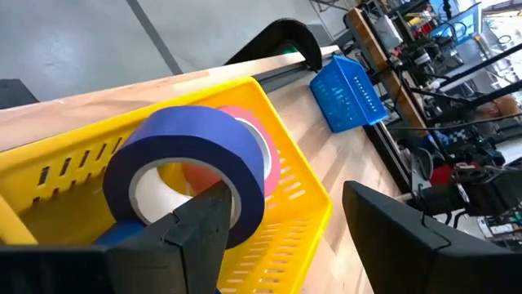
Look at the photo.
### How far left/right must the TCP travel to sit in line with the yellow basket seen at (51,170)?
0.082 m left

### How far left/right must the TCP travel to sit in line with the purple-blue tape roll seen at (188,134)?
0.036 m left

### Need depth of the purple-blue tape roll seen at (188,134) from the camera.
~0.092 m

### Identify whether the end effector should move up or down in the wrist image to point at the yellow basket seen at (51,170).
up

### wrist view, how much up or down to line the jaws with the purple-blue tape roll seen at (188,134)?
0.029 m up

